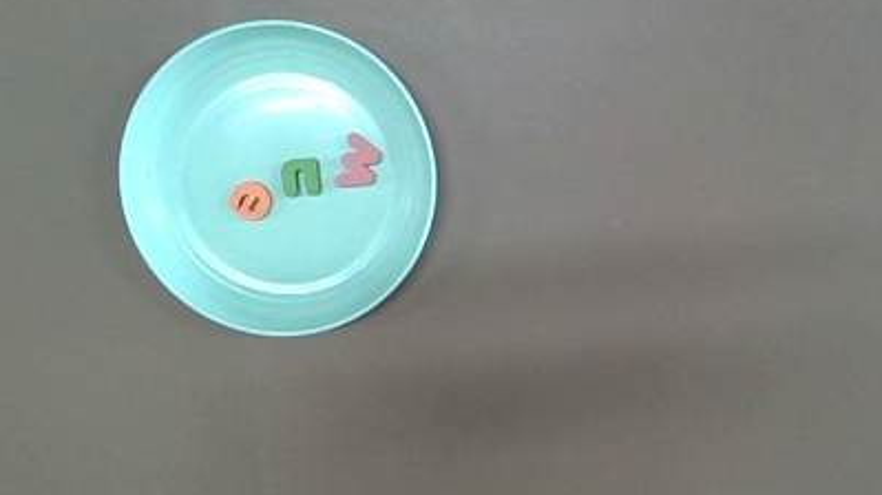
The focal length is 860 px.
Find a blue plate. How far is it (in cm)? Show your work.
Location: (279, 188)
Edges: (120, 178), (434, 178)
Span in pixels = 434 - 120 = 314 px
Actual span: about 19.7 cm
Depth = focal length * actual span / span in pixels = 860 * 19.7 / 314 = 54.0 cm
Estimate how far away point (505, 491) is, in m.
0.59
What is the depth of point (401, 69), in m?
0.55
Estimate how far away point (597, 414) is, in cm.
58.1
